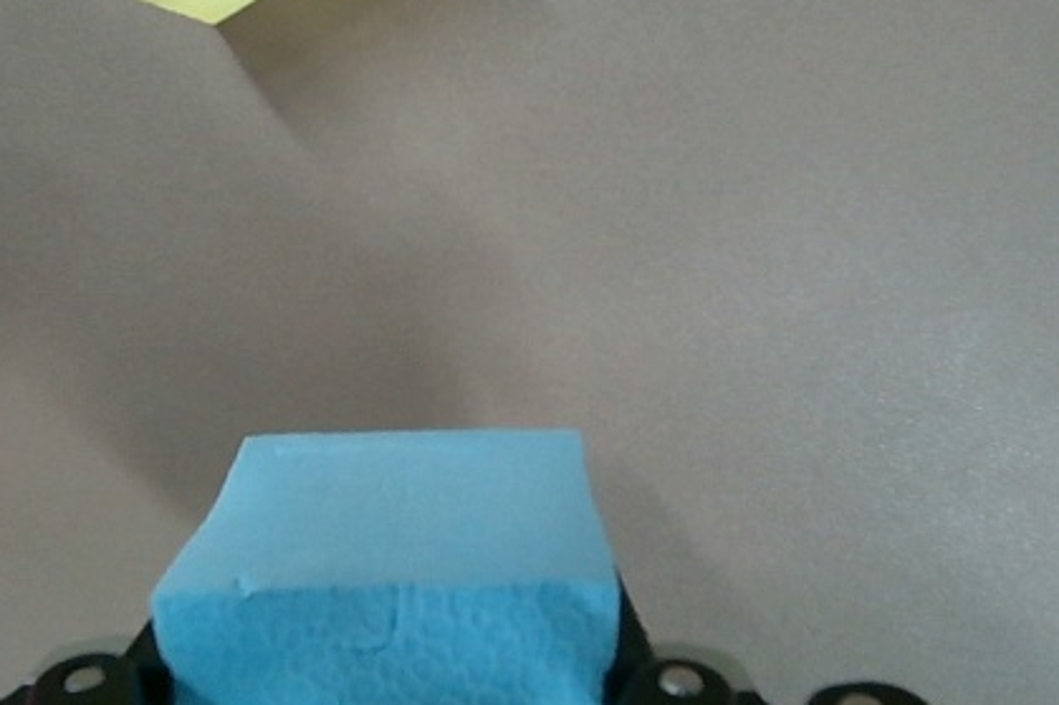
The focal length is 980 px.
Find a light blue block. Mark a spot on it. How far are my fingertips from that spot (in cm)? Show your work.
Where the fingertips would meet: at (406, 626), depth ≈ 16.4 cm
Light blue block: at (385, 617), depth ≈ 11.6 cm
Ahead = object depth - fingertip depth = 11.6 - 16.4 = -4.8 cm
Right of the fingertips ≈ 0.1 cm
Down from the fingertips ≈ -1.9 cm
Distance = sqrt(ahead^2 + right^2 + down^2) = sqrt((-4.8)^2 + 0.1^2 + (-1.9)^2) = 5.2 cm
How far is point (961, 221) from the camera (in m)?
0.214
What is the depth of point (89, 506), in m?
0.235
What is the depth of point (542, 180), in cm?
21.8
